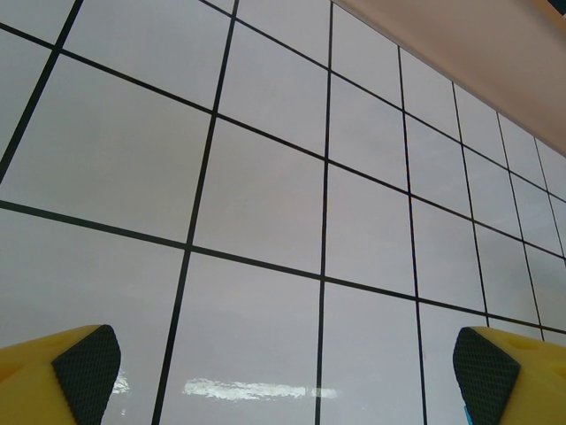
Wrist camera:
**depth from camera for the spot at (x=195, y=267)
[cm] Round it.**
about 21 cm

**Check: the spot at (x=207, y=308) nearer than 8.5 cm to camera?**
no

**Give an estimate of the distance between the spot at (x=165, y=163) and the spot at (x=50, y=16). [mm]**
about 112 mm

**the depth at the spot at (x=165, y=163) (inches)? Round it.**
about 9 in

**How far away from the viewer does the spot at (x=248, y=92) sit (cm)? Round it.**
about 27 cm

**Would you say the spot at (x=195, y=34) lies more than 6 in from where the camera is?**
yes

